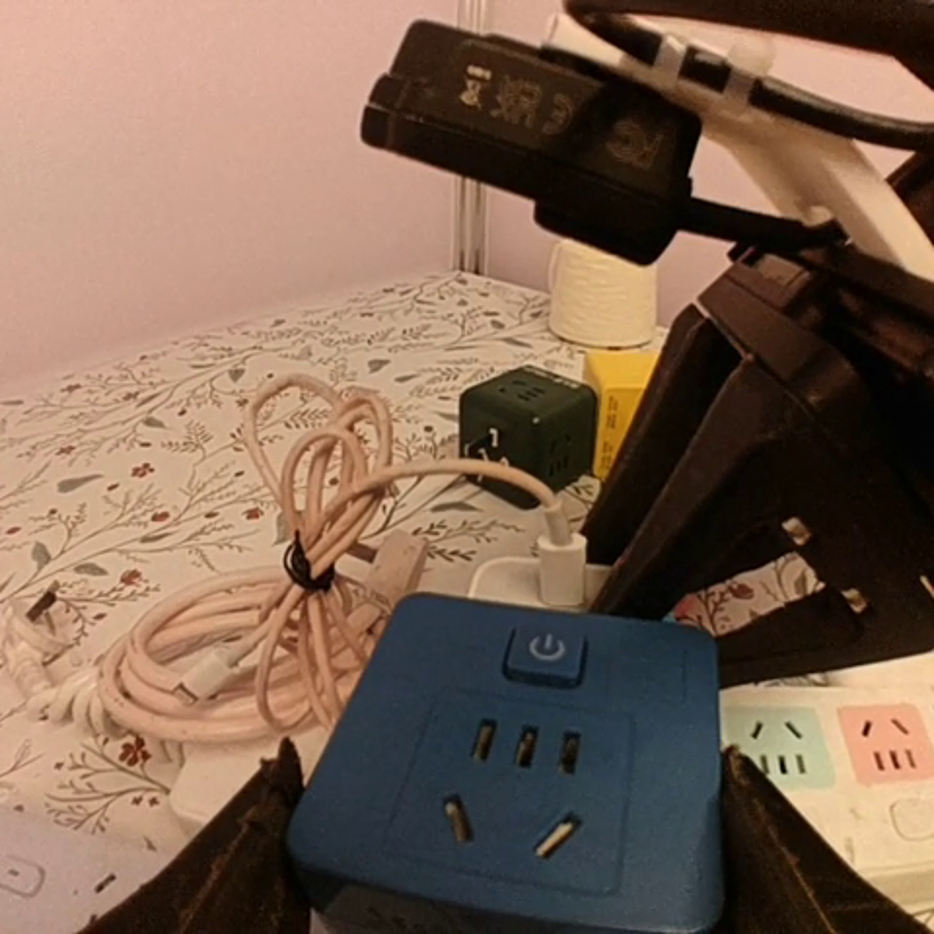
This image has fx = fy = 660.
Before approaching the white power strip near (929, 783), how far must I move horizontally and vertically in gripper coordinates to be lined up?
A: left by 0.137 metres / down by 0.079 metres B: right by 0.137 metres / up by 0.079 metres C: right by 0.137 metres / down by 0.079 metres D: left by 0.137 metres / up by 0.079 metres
C
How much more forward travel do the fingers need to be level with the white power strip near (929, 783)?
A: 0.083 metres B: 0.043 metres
B
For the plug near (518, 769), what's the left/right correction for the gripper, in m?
Right by 0.002 metres
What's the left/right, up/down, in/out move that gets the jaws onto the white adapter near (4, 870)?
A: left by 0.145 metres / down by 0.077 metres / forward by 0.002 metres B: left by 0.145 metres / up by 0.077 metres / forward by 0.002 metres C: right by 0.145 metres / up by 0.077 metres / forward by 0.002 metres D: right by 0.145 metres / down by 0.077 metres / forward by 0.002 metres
A
